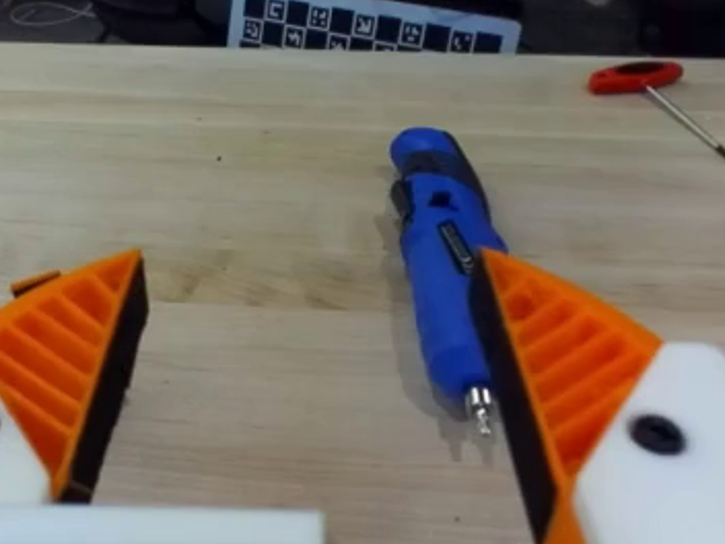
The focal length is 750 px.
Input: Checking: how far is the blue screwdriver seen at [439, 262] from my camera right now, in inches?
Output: 14.9 in
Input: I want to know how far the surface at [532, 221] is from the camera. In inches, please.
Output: 18.7 in
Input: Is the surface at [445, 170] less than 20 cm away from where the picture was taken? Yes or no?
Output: no
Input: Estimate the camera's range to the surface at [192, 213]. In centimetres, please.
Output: 46.4 cm
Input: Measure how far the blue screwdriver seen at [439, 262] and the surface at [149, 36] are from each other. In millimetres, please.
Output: 1499 mm
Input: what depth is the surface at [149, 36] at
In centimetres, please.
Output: 167.4 cm
